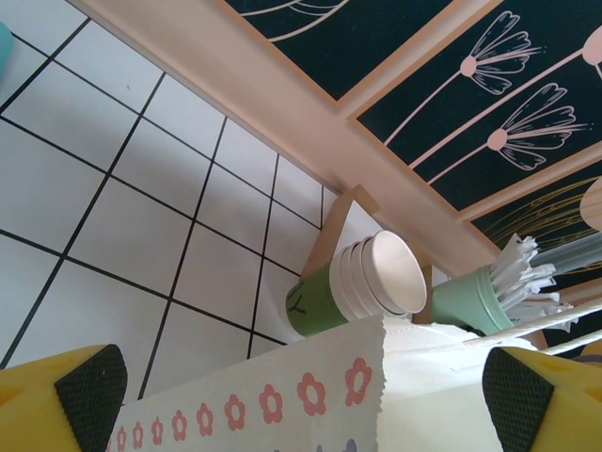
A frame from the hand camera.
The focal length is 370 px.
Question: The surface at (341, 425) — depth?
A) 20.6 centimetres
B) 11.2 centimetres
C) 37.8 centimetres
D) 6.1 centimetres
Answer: B)

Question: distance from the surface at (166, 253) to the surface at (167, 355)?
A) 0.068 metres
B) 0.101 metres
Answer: B)

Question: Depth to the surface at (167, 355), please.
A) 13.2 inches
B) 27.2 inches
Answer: A)

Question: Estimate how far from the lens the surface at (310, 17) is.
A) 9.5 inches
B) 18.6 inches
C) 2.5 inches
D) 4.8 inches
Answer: B)

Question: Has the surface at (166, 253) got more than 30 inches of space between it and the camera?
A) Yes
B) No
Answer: B)

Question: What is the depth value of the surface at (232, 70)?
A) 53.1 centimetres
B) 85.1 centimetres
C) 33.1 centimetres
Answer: A)

